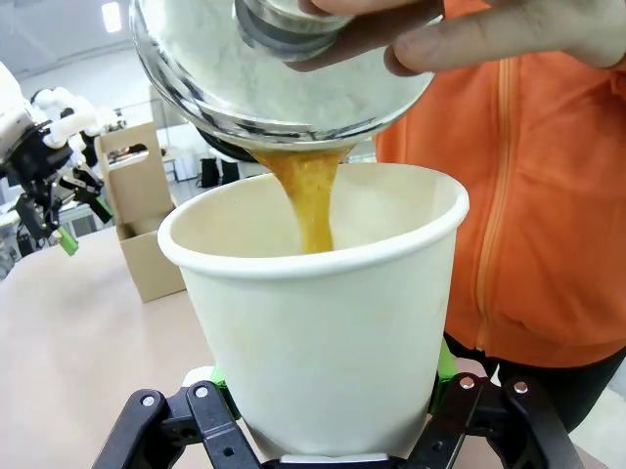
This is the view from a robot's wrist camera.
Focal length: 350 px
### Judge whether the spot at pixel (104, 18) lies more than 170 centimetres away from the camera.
Yep.

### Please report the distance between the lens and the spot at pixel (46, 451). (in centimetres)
Maybe 20.6 centimetres.

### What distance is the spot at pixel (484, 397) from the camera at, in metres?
I'd say 0.088 metres.

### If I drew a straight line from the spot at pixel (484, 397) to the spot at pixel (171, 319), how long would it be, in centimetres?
About 38.1 centimetres.

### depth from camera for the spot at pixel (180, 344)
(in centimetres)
34.9 centimetres or so.

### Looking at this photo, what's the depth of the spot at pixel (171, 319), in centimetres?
39.7 centimetres from the camera.

